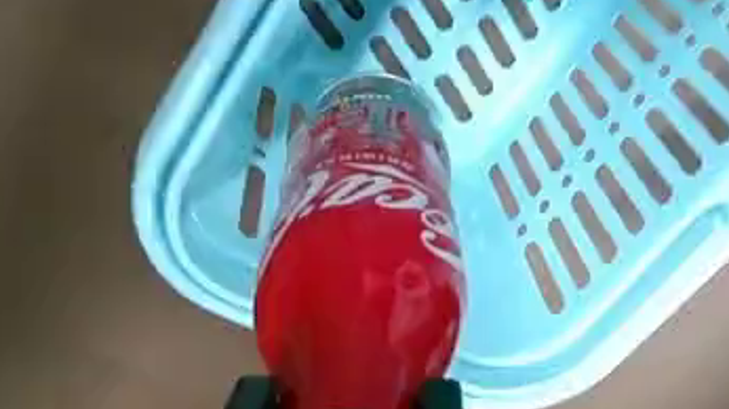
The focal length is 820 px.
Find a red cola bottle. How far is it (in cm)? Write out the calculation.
Pixel: (361, 294)
Opposite edges: (257, 332), (446, 367)
Size in the image = √((446 − 257)² + (367 − 332)²) = 192 px
Physical size ≈ 4.0 cm
Distance = focal length × physical size / size in the image = 820 × 4.0 / 192 = 17.1 cm
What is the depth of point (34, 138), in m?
0.489
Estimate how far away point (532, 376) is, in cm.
39.0
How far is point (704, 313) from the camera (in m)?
0.622
